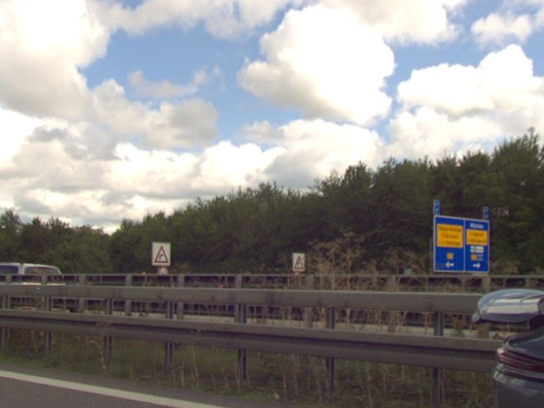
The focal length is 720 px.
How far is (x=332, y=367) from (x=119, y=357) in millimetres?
3315

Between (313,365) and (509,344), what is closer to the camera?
(509,344)

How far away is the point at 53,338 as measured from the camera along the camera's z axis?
1290cm

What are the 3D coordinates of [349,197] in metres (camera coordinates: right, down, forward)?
(8.30, -0.62, 79.22)

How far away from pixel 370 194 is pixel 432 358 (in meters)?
74.4

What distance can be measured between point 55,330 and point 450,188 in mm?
66939

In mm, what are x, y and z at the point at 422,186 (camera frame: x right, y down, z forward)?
(15519, -1678, 76471)

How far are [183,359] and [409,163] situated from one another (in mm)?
71804

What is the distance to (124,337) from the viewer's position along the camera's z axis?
9.87 metres

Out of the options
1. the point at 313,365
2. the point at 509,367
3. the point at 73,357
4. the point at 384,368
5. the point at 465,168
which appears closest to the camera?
the point at 509,367

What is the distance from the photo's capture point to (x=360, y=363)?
343 inches

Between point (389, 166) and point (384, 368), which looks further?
point (389, 166)

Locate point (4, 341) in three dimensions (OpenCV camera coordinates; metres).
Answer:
(-4.83, 2.41, 12.49)

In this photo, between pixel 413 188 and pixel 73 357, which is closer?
pixel 73 357

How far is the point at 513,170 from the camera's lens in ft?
232

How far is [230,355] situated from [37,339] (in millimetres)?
4079

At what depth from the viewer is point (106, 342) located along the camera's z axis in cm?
1071

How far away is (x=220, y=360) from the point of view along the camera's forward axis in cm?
985

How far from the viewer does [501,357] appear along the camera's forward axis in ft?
9.13

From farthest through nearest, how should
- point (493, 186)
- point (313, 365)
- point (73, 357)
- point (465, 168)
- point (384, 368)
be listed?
1. point (465, 168)
2. point (493, 186)
3. point (73, 357)
4. point (313, 365)
5. point (384, 368)

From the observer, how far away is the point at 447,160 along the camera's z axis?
7865 cm

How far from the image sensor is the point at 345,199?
258ft

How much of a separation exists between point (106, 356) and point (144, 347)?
1.10 meters
